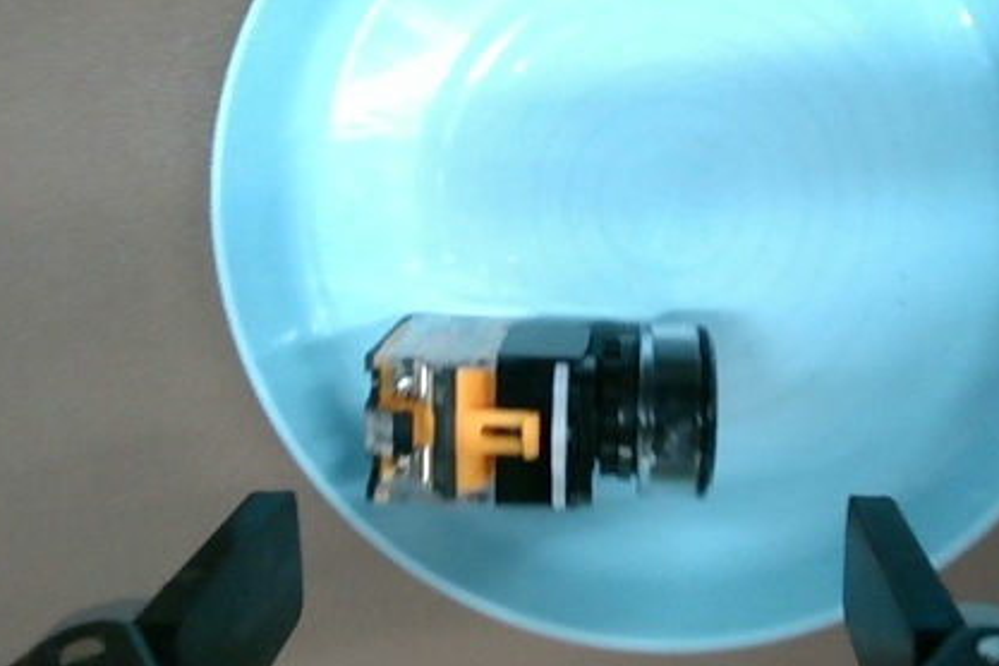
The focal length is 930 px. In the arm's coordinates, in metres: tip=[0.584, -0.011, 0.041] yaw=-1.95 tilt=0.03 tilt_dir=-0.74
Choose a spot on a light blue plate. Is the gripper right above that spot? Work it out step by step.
Light blue plate: pixel (679, 20)
Spot straight below the gripper: (575, 524)
Offset right in the image ≈ 0.023 m
Offset up in the image ≈ 0.096 m
Image right, in the arm's axes = (cos(yaw), sin(yaw)) = (cos(-1.95), sin(-1.95)) = (-0.370, -0.929)
Image up, in the arm's axes = (-sin(yaw), cos(yaw)) = (0.929, -0.370)
Move = offset right × image right + offset up × image up = 0.023 × (-0.370, -0.929) + 0.096 × (0.929, -0.370) = (0.081, -0.057) m
Target = tip + move = (0.584, -0.011) + (0.081, -0.057) = (0.665, -0.068) m
Distance to move = √(0.081² + (-0.057)²) = 0.099 m
Lined up (within 0.02 m)? 0.099 ≥ 0.02, so no
